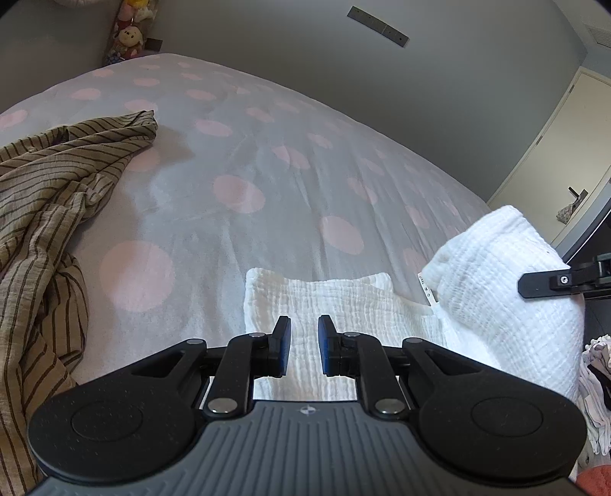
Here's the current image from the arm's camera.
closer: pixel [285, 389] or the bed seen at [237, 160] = Pixel [285, 389].
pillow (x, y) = Not found.
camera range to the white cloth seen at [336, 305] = 279 millimetres.
